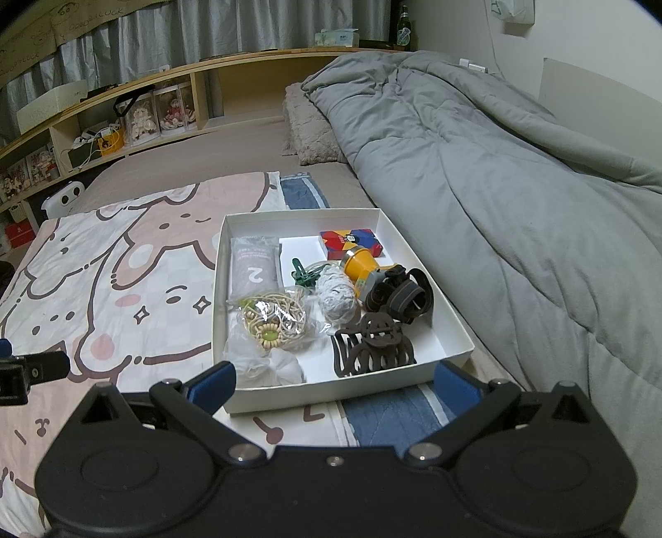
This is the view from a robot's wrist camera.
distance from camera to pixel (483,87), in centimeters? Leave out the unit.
61.4

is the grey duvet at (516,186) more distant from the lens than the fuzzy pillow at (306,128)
no

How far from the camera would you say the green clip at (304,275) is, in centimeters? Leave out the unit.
40.8

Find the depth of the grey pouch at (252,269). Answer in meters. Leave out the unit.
0.408

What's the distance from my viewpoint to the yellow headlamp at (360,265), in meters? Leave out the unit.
0.398

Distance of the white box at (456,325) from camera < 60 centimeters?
yes

